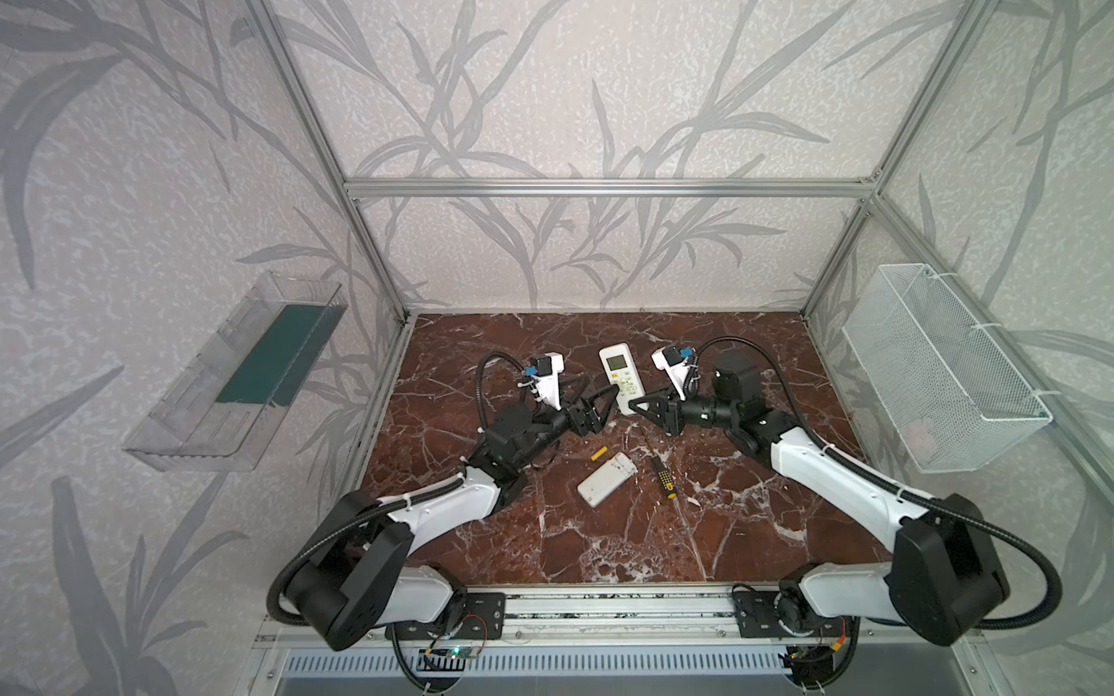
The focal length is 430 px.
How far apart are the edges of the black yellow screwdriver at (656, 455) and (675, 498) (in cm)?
9.9
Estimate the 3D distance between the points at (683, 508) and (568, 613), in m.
0.297
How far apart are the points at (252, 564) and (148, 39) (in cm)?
79.7
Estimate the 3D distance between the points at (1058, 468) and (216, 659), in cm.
129.9
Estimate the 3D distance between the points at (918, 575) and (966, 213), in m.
0.686
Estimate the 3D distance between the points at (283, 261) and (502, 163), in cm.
48.1
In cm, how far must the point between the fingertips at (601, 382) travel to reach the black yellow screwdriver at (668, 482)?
28.8
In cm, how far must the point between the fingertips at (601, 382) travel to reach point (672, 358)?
13.9
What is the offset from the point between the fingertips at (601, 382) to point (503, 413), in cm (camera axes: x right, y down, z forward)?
-15.0, 3.5, -14.2
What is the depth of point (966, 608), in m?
0.423
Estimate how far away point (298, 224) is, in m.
0.856
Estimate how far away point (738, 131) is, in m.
0.904
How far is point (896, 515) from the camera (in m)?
0.450
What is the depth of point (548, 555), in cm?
82.8
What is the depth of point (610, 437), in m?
0.994
